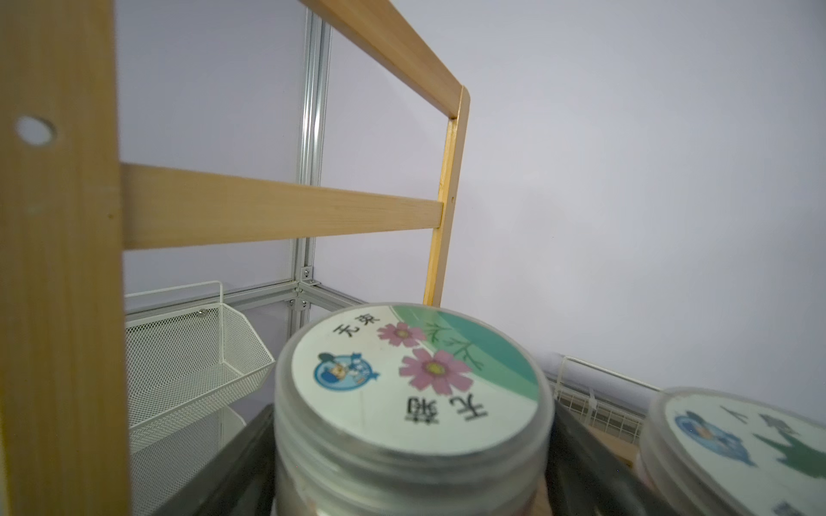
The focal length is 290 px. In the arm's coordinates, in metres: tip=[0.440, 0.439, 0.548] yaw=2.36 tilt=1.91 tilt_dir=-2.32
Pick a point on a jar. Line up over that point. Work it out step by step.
Jar: pixel (411, 371)
Going straight down, the gripper lands at: (409, 417)
Gap right in the image ≈ -0.002 m
Gap up in the image ≈ -0.011 m (measured parallel to the ground, though from here the point appears above the landing spot)
Image right, in the arm's axes = (cos(yaw), sin(yaw)) = (cos(2.36), sin(2.36)) = (-0.710, 0.704)
Image up, in the arm's axes = (-sin(yaw), cos(yaw)) = (-0.704, -0.710)
Move = gap right × image right + gap up × image up = -0.002 × (-0.710, 0.704) + (-0.011) × (-0.704, -0.710) = (0.009, 0.006) m
Target = tip + move = (0.440, 0.439) + (0.009, 0.006) = (0.449, 0.445) m
Distance to move = √(0.009² + 0.006²) = 0.011 m
Already lined up (within 0.02 m)? 0.011 < 0.02, so yes
